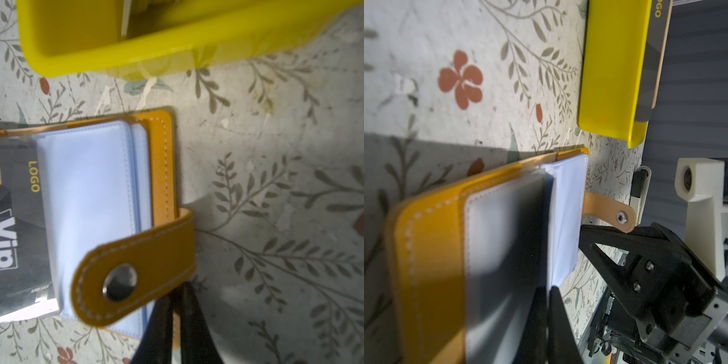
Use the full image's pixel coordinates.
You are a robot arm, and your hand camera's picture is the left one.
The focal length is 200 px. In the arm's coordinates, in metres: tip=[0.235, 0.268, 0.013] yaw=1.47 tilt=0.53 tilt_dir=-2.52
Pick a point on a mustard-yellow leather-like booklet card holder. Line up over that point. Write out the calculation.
Mustard-yellow leather-like booklet card holder: at (161, 164)
Spot straight below the gripper: (178, 290)
Offset right in the picture: about -0.005 m
Offset up in the picture: about 0.056 m
Picture right, in the arm's axes = (cos(yaw), sin(yaw)) = (cos(1.47), sin(1.47)) = (0.101, 0.995)
Picture up, in the arm's axes = (-sin(yaw), cos(yaw)) = (-0.995, 0.101)
Move = offset right * picture right + offset up * picture up = -0.005 * (0.101, 0.995) + 0.056 * (-0.995, 0.101) = (-0.056, 0.001) m
Goal = tip + move = (0.235, 0.268) + (-0.056, 0.001) = (0.179, 0.269) m
Distance to move = sqrt((-0.056)^2 + 0.001^2) = 0.056 m
Lined up already (within 0.02 m)? 0.056 >= 0.02, so no
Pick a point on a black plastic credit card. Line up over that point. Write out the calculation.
Black plastic credit card: at (1, 202)
Spot straight below the gripper: (178, 290)
Offset right in the picture: about -0.092 m
Offset up in the picture: about 0.038 m
Picture right, in the arm's axes = (cos(yaw), sin(yaw)) = (cos(1.47), sin(1.47)) = (0.101, 0.995)
Picture up, in the arm's axes = (-sin(yaw), cos(yaw)) = (-0.995, 0.101)
Move = offset right * picture right + offset up * picture up = -0.092 * (0.101, 0.995) + 0.038 * (-0.995, 0.101) = (-0.047, -0.088) m
Goal = tip + move = (0.235, 0.268) + (-0.047, -0.088) = (0.188, 0.180) m
Distance to move = sqrt((-0.047)^2 + (-0.088)^2) = 0.100 m
Lined up already (within 0.02 m)? 0.100 >= 0.02, so no
